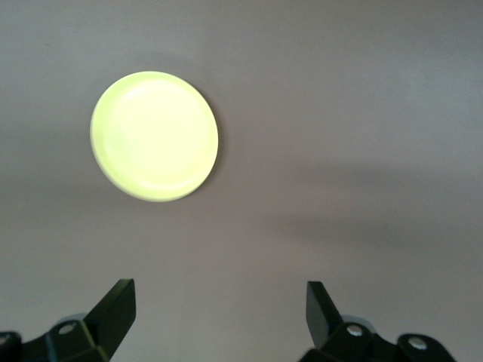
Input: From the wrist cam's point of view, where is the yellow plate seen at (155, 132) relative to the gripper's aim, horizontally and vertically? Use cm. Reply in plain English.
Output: 11.8 cm left and 10.2 cm up, roughly.
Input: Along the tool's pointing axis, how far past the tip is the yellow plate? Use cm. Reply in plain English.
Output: About 28.7 cm along the axis.
